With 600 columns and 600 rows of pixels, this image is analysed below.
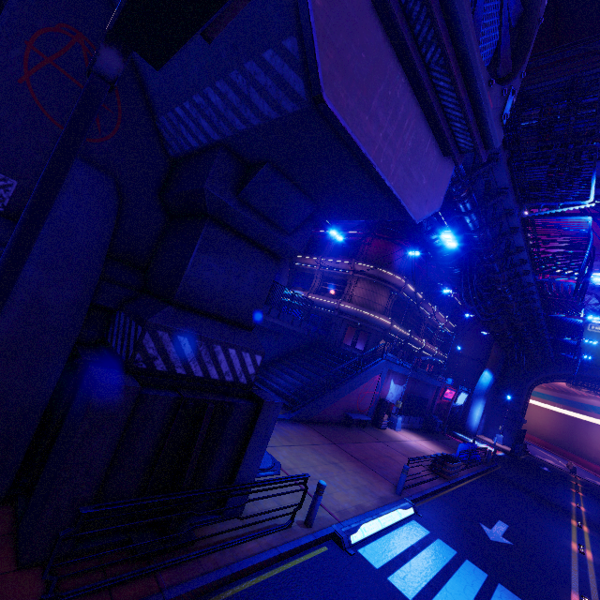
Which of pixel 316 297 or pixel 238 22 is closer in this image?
pixel 238 22

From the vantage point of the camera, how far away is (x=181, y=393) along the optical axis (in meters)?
5.57

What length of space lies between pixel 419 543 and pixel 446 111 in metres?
11.2

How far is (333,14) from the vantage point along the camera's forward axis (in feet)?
11.5

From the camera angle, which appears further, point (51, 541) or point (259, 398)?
point (259, 398)

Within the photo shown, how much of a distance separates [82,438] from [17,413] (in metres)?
1.41

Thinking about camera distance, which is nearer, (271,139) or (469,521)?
(271,139)

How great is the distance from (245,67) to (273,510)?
833 cm

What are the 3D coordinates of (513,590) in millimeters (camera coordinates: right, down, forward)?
(5932, 8070, 8344)

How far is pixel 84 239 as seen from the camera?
547cm

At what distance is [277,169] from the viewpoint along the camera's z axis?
5836 mm

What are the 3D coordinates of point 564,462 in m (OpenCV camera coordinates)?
(41.74, 25.64, 47.28)

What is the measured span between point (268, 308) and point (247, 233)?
14.9m

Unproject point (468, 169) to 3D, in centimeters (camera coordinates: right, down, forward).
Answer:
(621, -483, 1107)

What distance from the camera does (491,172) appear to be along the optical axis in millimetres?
10781

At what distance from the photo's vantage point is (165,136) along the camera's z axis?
6.85 meters

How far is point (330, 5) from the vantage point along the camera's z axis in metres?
3.45

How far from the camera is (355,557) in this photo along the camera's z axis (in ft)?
23.8

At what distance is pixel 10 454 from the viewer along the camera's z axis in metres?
4.82

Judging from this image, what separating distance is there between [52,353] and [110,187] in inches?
139

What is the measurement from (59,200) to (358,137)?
530 cm

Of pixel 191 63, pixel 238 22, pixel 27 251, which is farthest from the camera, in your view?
pixel 191 63

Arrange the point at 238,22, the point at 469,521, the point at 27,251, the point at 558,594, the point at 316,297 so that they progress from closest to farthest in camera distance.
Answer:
the point at 27,251 < the point at 238,22 < the point at 558,594 < the point at 469,521 < the point at 316,297
